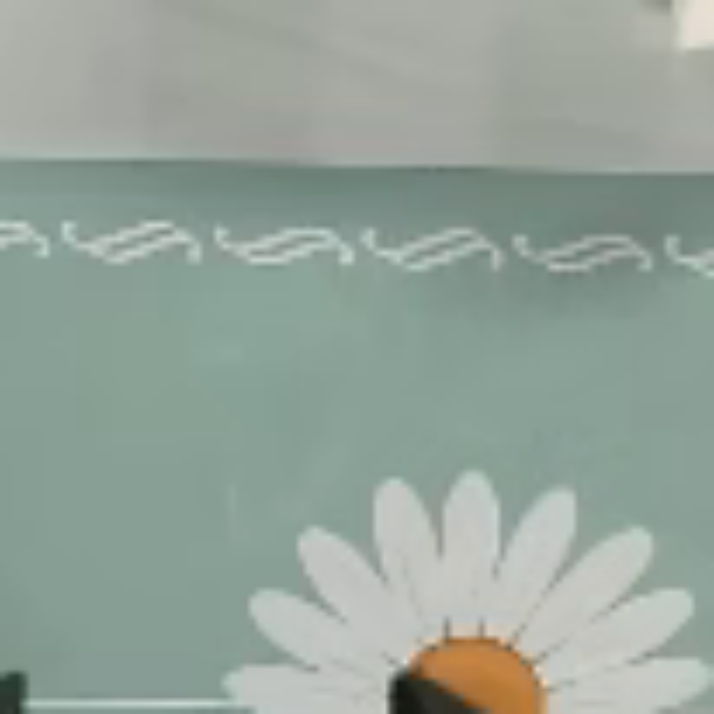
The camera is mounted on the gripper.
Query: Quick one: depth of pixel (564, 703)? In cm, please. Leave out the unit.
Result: 41.8
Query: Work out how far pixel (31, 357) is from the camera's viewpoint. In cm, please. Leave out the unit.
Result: 38.3
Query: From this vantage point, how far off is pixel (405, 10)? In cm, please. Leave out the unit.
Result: 37.9
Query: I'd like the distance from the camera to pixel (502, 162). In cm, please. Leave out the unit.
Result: 39.0
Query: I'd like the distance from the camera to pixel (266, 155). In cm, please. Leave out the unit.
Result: 38.2
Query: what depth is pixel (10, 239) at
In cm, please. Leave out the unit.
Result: 37.7
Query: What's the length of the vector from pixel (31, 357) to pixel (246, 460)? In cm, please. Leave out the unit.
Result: 5.9
